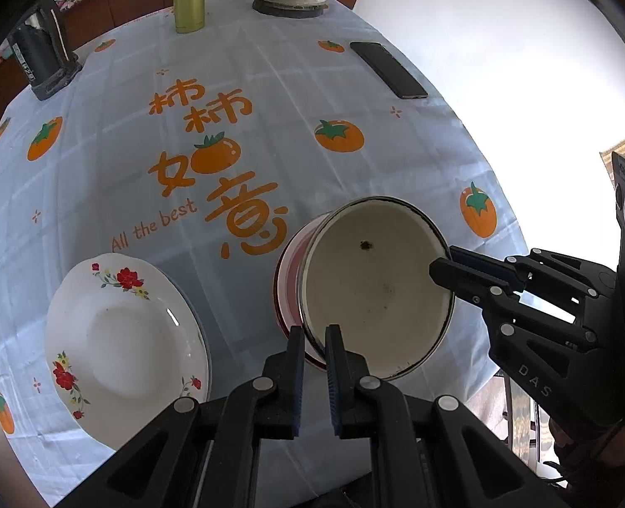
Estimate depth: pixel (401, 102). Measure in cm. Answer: 33.9 cm
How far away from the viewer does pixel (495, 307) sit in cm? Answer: 10.5 cm
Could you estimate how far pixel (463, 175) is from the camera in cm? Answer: 32.7 cm
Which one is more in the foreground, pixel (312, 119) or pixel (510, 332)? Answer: pixel (510, 332)
